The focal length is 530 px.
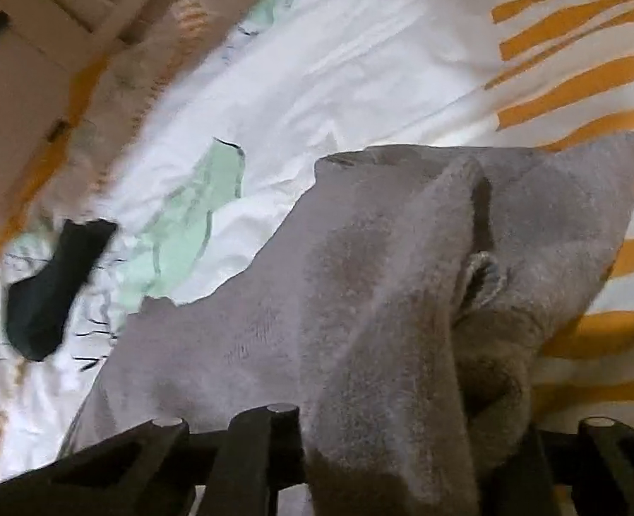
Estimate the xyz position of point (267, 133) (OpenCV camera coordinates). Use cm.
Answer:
(-4.6, -11.4, 47.6)

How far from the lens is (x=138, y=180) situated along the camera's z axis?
73.3cm

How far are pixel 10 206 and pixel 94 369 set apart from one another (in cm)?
91.8

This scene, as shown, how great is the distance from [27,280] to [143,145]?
299 mm

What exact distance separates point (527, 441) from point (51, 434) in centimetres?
54.4

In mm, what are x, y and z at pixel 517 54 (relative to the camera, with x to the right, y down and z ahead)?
(106, -112, 257)

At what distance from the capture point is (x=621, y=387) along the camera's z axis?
0.132 metres

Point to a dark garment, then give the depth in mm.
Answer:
(53, 282), 683 mm

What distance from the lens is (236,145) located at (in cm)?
53.9

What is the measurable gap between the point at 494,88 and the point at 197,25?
1.004 m

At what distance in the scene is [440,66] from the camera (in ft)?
1.028

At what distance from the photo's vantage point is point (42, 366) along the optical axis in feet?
2.111

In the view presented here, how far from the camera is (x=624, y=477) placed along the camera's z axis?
6.3cm

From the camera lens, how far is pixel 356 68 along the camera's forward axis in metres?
0.406

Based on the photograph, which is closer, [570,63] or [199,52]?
[570,63]

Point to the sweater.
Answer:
[389, 295]

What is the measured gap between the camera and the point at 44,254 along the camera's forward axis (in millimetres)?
893

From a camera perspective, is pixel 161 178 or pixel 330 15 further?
pixel 161 178

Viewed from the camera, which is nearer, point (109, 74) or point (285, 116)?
point (285, 116)
